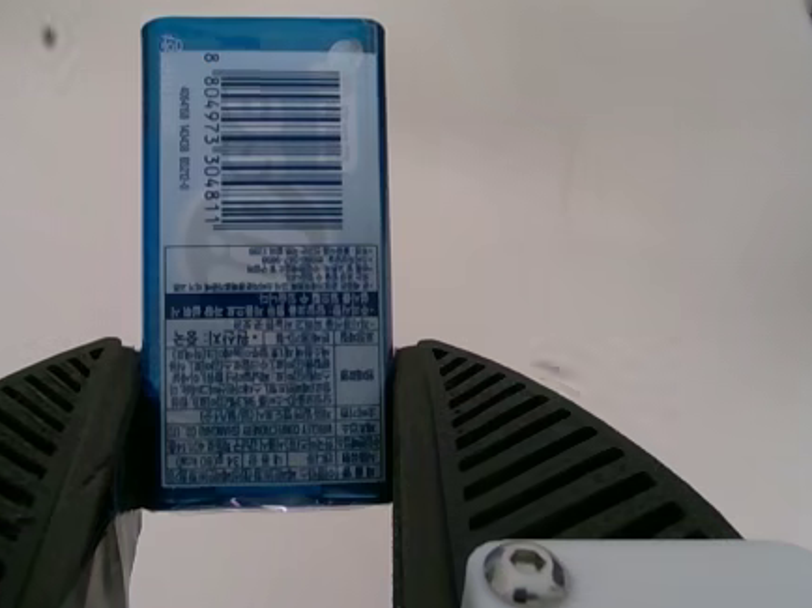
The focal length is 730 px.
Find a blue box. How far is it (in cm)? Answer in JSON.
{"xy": [270, 260], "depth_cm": 11.7}
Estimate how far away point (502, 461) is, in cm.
9.1
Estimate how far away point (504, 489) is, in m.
0.09
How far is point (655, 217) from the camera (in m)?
0.35
